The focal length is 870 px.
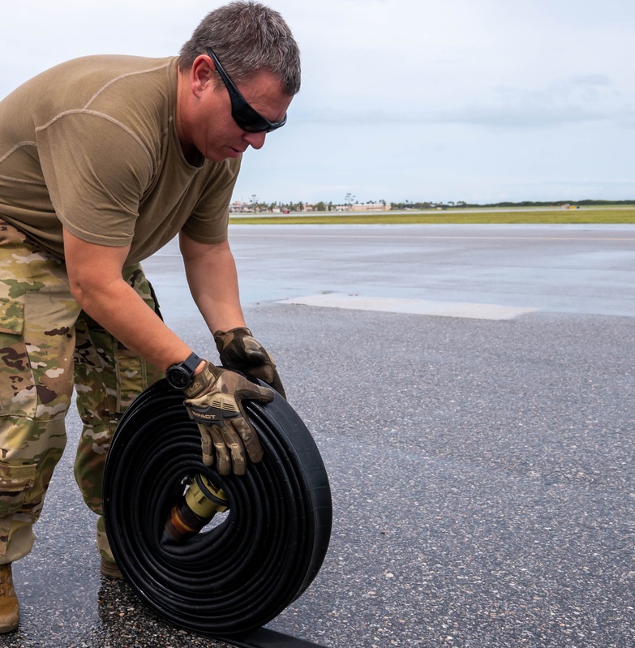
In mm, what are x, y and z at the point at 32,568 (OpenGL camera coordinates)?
(-944, -809, -2852)

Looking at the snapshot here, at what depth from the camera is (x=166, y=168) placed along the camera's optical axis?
2.36 metres

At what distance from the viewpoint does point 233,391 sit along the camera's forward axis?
2224 millimetres

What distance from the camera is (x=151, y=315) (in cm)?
220

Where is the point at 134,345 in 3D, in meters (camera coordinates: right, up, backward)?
(-0.48, -0.06, -2.24)

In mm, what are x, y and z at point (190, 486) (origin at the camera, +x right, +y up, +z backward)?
(-376, -478, -2551)

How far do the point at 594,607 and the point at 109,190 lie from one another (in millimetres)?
1841

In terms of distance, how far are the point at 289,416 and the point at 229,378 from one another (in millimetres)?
205

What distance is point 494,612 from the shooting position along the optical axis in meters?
2.58

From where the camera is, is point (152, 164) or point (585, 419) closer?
point (152, 164)

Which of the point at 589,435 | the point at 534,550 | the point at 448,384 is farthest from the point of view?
the point at 448,384

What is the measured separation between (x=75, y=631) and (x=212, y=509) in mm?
507

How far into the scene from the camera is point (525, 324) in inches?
298

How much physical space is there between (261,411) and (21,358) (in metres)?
0.71

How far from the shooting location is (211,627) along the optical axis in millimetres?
2432

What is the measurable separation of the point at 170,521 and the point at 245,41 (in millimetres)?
1398

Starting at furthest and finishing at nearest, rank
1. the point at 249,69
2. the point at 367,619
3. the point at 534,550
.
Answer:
the point at 534,550
the point at 367,619
the point at 249,69

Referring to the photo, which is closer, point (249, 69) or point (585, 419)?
point (249, 69)

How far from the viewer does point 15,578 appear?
278 cm

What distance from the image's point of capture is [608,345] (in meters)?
6.62

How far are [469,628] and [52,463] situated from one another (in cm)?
130

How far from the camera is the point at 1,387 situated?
2.38 metres

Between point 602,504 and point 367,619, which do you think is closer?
point 367,619
